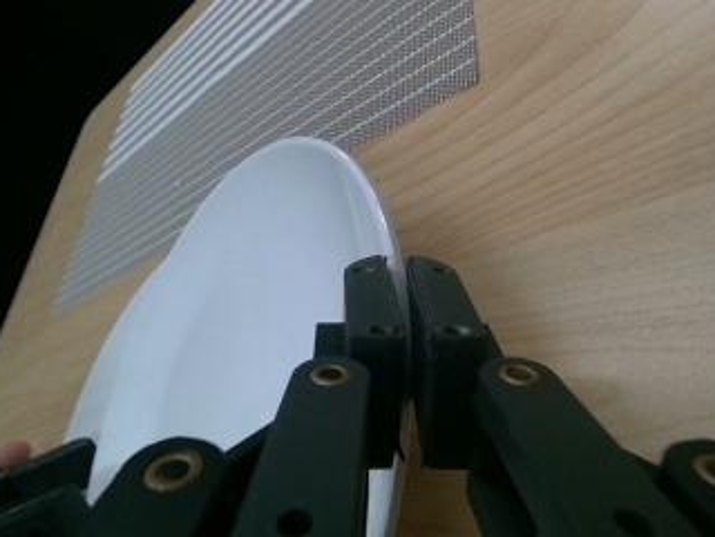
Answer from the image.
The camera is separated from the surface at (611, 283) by 5.0 inches.
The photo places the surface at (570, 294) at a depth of 5.3 inches.
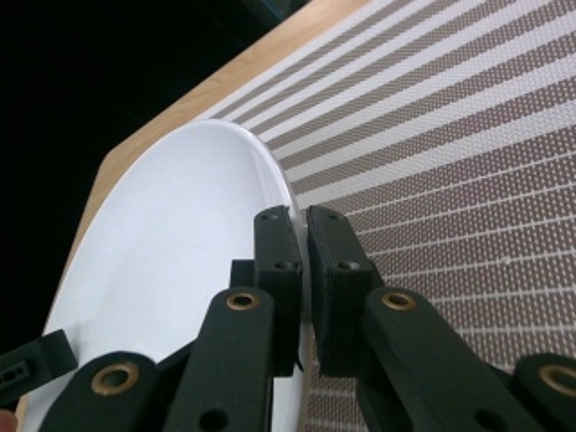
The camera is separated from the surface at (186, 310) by 7.0 inches.
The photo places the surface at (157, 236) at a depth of 8.2 inches.
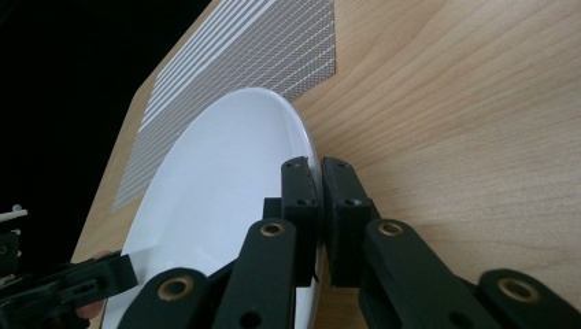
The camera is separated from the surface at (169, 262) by 8.4 inches.
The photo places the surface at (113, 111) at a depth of 51.5 inches.
